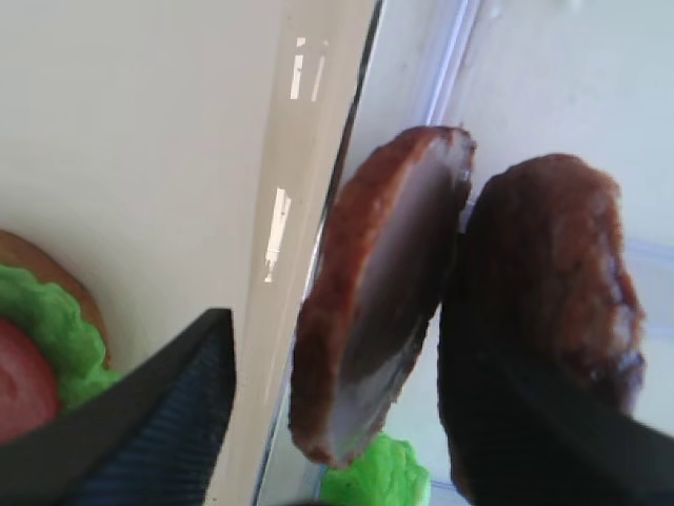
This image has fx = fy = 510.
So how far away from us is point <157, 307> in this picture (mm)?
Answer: 197
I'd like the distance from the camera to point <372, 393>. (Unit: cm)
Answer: 13.2
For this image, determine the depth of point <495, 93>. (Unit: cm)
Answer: 16.5
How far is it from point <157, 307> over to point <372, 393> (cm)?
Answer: 10.3
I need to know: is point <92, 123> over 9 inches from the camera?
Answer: No
